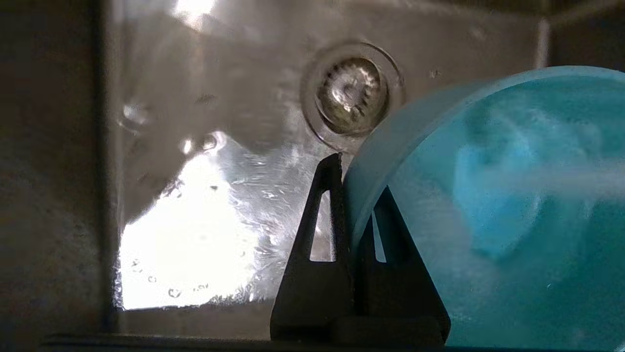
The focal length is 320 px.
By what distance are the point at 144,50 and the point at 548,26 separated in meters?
0.435

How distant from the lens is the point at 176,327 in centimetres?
31.8

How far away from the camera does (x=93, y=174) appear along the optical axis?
260 mm

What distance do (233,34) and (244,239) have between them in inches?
7.81

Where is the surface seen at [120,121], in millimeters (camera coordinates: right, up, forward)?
(-169, 52, 277)

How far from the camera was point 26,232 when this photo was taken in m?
0.186

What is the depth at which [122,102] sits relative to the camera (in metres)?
0.276

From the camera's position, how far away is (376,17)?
33.0cm

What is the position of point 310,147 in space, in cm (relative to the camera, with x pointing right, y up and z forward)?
(-0.4, 3.4, 32.9)

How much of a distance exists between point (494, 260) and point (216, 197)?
242mm

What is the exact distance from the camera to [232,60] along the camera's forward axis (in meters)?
0.299

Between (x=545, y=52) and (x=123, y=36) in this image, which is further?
(x=545, y=52)

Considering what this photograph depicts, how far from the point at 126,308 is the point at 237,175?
16.6 cm

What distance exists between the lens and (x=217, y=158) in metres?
0.307

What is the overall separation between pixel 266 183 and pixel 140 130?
0.405ft

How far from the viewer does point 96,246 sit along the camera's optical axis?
0.270 metres

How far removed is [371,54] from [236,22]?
13.8cm

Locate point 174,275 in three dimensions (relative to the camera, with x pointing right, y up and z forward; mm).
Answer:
(-137, -92, 311)

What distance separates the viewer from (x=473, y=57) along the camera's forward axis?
14.17 inches
